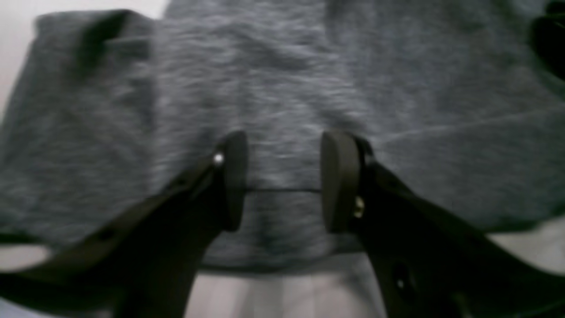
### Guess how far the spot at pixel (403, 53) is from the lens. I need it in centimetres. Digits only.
15.5

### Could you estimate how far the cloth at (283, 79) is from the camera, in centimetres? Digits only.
15.8

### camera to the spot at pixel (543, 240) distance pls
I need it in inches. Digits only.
5.7

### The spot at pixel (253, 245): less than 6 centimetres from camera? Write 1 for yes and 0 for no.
0

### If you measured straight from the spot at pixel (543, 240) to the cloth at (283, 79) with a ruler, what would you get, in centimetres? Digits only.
19.1

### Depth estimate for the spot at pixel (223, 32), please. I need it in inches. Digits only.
6.5

